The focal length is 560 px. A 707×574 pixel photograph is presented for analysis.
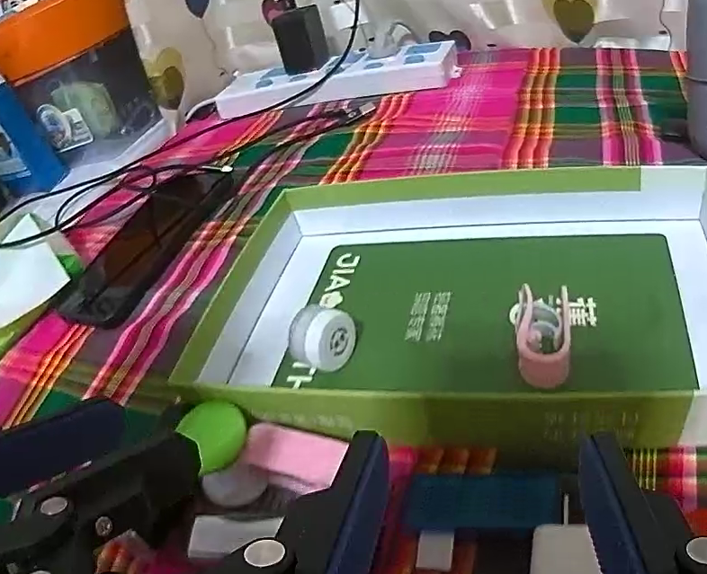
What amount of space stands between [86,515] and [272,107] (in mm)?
489

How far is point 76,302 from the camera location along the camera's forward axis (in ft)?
1.174

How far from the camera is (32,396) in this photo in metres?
0.309

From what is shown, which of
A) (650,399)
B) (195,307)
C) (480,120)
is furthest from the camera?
(480,120)

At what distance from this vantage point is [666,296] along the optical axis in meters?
0.224

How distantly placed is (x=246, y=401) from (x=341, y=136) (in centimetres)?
28.5

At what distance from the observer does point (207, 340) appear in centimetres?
24.9

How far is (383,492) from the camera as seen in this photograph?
4.24 inches

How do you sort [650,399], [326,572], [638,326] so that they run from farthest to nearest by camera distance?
[638,326]
[650,399]
[326,572]

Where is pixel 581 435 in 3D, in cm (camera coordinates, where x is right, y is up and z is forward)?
(7.8, -5.2, 17.7)

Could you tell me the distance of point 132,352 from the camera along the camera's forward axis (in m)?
0.309

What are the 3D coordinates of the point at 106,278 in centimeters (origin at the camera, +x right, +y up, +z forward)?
(-17.7, 0.7, 36.6)

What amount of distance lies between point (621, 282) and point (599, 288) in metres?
0.012

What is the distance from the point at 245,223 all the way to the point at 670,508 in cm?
33.6

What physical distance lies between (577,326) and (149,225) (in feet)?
1.041

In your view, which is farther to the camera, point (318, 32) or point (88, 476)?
point (318, 32)

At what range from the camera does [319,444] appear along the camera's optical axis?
0.198m

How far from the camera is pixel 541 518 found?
0.158 metres

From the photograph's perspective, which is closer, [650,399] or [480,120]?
[650,399]

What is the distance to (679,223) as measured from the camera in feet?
0.844

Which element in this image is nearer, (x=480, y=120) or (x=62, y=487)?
(x=62, y=487)

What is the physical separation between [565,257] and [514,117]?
0.185 meters

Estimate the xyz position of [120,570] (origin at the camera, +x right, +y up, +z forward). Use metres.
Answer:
(-0.106, -0.117, 0.200)
